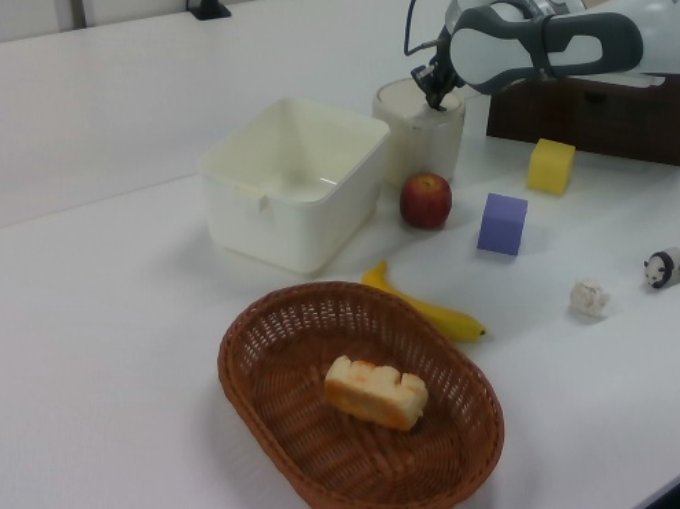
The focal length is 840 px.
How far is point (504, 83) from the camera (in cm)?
93.5
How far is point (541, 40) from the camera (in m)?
0.867
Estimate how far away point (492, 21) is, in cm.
92.0
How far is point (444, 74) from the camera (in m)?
1.175
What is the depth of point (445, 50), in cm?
112.6
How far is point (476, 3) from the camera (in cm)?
103.5
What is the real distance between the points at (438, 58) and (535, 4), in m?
0.218
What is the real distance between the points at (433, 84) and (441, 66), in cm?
6.8
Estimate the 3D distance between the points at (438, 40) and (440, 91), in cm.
9.8
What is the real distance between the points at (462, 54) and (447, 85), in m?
0.258
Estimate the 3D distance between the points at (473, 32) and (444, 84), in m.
0.267
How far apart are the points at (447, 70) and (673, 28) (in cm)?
43.6
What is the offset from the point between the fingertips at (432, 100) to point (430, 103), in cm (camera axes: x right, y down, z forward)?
-0.2, 0.5, -1.4
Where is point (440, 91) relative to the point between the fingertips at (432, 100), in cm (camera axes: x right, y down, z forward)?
1.2, -0.9, -5.0
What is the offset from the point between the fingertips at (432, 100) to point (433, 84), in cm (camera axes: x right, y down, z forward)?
0.2, -1.9, -5.1
